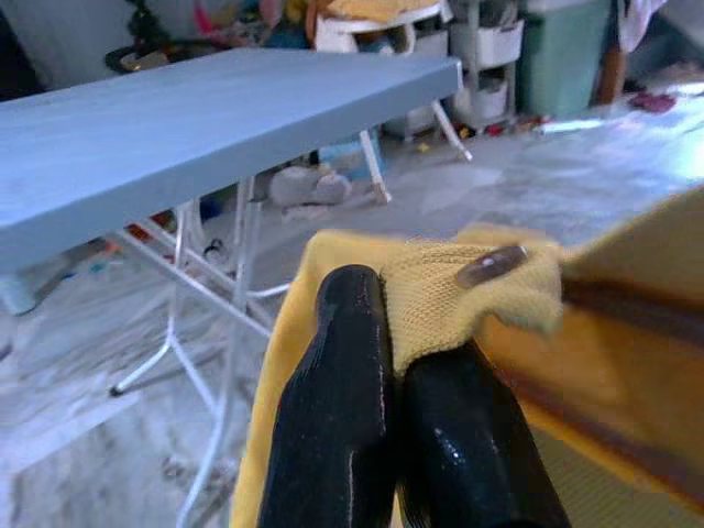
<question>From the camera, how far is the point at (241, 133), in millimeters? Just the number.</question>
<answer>522</answer>
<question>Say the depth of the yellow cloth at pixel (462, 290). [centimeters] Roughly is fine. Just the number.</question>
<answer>7</answer>
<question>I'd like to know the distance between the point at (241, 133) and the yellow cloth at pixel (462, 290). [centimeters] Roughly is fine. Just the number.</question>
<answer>50</answer>
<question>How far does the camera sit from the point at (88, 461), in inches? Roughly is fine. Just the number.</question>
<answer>40</answer>
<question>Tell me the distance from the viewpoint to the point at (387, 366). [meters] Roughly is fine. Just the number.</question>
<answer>0.06</answer>
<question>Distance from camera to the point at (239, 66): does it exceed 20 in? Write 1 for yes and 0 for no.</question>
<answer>1</answer>
